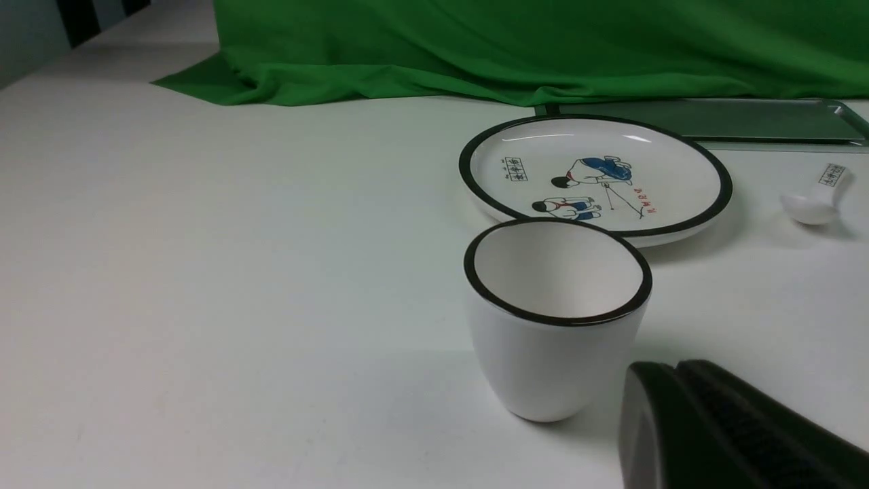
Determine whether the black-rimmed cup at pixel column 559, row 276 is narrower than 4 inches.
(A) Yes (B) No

(A)

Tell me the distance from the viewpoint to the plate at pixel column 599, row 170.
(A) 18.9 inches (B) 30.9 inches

(A)

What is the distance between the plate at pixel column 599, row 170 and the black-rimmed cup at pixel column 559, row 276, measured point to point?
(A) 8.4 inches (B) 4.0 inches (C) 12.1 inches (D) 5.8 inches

(A)

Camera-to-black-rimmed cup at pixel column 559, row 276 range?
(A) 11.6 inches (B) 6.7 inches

(A)

